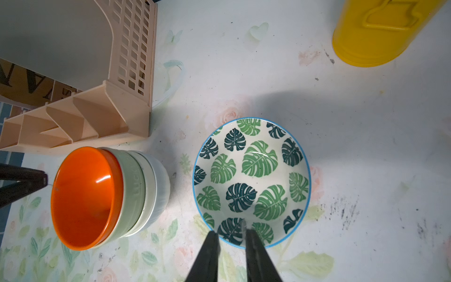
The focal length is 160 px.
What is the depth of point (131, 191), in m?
0.19
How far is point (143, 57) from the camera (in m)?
0.34
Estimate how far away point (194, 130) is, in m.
0.30
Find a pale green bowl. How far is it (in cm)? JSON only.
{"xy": [133, 180], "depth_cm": 19.8}
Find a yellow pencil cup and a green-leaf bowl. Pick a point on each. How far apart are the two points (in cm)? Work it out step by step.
Yellow pencil cup: pixel (381, 32), depth ≈ 17.5 cm
Green-leaf bowl: pixel (251, 180), depth ≈ 21.2 cm
Gap across the image ≈ 21.1 cm
Depth gap = 21.2 - 17.5 = 3.7 cm
Total distance = sqrt(gap across the image^2 + depth gap^2) = sqrt(21.1^2 + 3.7^2) = 21.4 cm
